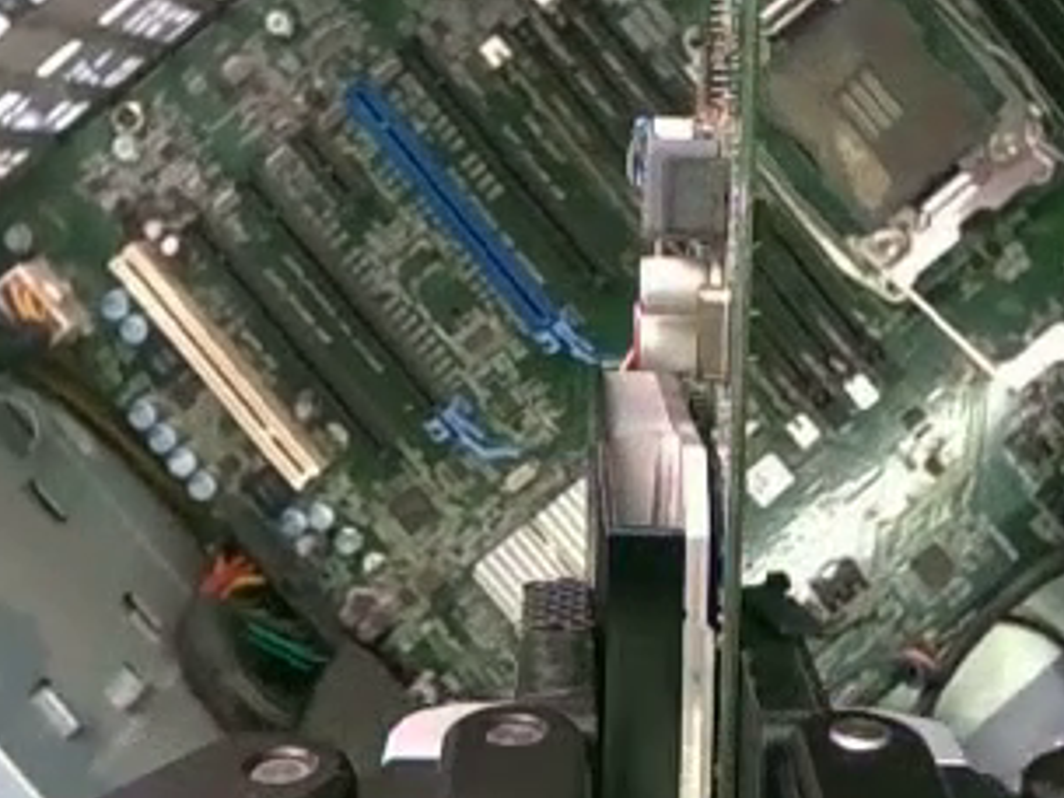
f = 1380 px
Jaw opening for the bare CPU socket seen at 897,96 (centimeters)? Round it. It measures about 6 centimeters.
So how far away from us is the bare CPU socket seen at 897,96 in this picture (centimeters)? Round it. Estimated at 41 centimeters.
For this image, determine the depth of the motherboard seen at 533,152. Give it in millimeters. Somewhere near 410 millimeters.
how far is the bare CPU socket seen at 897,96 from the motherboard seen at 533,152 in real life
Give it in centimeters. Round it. I get 11 centimeters.
